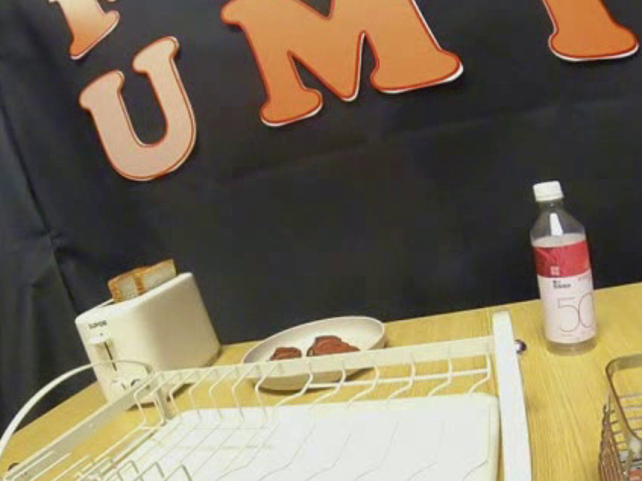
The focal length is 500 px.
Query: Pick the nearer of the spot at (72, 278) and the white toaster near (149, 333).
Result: The white toaster near (149, 333) is nearer the lens.
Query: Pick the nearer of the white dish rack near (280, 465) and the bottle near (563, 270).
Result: The white dish rack is nearer the lens.
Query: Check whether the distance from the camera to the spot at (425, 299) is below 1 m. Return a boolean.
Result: True
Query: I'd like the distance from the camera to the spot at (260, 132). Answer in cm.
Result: About 85.5 cm from the camera.
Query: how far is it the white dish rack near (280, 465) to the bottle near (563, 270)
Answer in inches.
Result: Looks like 13.7 in.
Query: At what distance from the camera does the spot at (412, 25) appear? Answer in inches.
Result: It's roughly 28.6 in from the lens.
